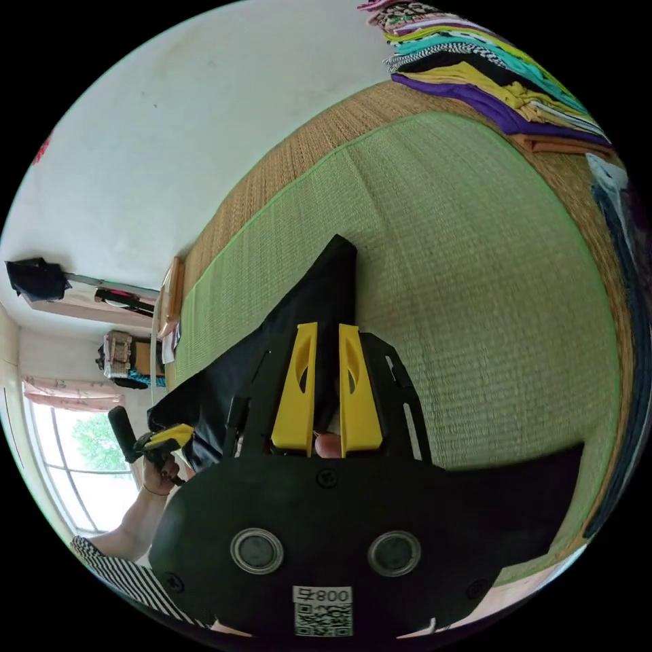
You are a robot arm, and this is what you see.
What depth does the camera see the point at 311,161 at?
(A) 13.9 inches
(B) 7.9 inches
(A)
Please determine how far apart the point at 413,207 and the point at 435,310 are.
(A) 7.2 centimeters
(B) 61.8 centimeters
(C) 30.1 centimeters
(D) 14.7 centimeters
(D)
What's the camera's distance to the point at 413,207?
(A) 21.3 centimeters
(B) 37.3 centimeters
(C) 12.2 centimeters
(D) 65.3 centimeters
(A)
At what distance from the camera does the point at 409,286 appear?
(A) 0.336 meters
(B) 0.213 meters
(B)
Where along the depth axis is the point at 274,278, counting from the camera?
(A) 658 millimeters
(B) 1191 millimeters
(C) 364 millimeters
(C)
